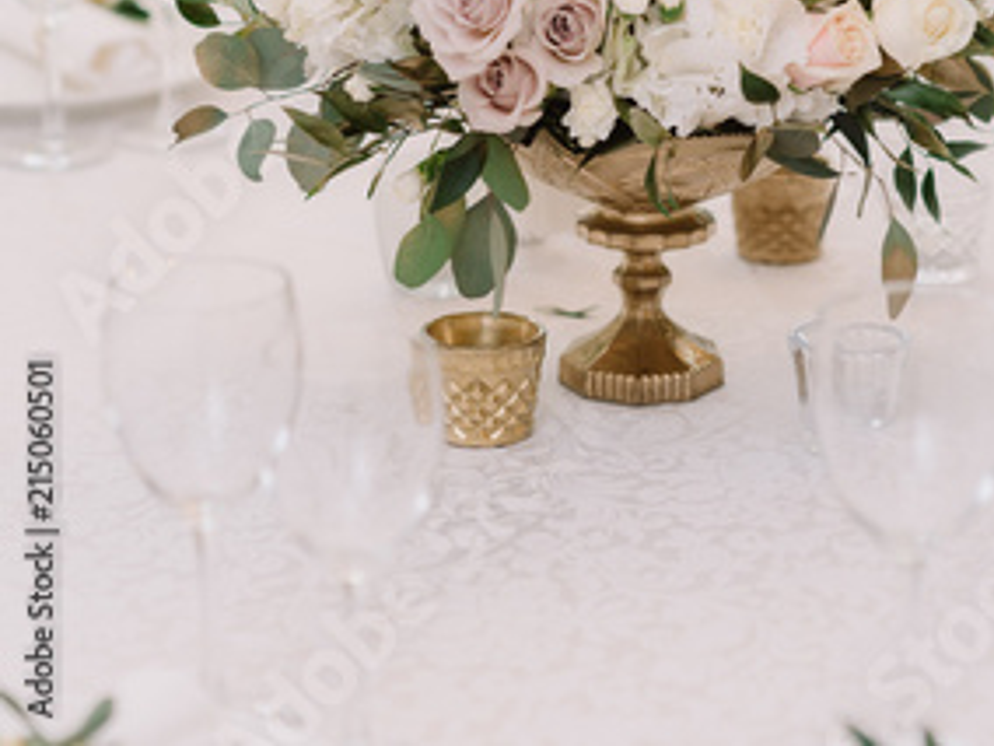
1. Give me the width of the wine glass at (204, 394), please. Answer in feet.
I'd put it at 0.3 ft.
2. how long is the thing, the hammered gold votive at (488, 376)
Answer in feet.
That's around 0.2 ft.
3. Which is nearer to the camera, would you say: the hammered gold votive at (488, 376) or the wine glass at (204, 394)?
That's the wine glass.
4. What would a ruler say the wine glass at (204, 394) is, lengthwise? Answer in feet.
0.6 ft end to end.
